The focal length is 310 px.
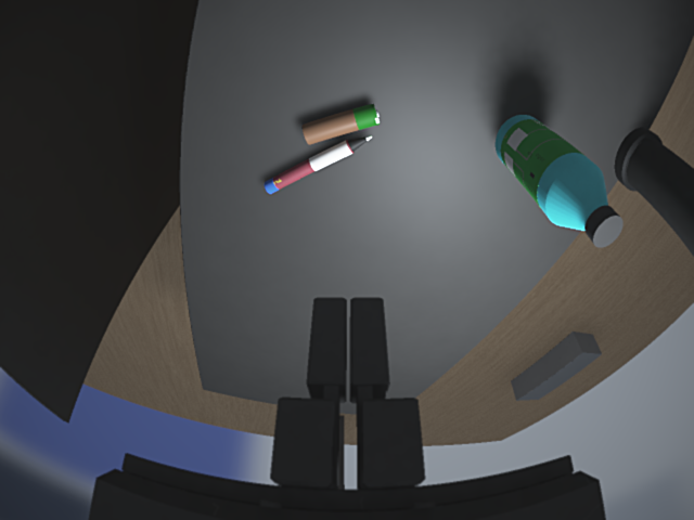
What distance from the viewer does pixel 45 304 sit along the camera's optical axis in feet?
1.415

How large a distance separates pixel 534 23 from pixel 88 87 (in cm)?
73.8

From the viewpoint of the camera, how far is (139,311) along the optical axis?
75.00 inches

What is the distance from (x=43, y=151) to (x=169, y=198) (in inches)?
29.15

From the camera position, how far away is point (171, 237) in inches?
57.41

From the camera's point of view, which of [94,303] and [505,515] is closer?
[505,515]

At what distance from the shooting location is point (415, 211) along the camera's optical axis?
356mm

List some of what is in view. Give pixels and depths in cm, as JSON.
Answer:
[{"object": "marker", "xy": [313, 164], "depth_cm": 30.0}, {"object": "battery", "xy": [341, 124], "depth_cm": 26.6}, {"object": "bottle", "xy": [558, 178], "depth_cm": 19.7}]

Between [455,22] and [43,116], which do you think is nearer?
[455,22]

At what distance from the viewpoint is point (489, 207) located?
35.0cm

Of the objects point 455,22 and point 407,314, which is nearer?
point 455,22

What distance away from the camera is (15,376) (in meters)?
0.326

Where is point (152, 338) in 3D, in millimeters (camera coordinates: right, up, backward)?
(-1572, -635, -2148)

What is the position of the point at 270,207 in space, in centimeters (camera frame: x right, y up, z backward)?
(-8.8, 6.1, -35.1)

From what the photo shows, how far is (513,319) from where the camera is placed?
196.4cm

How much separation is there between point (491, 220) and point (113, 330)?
2.871 meters

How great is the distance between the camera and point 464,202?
34.6 cm

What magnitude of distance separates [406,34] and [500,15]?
0.309 feet
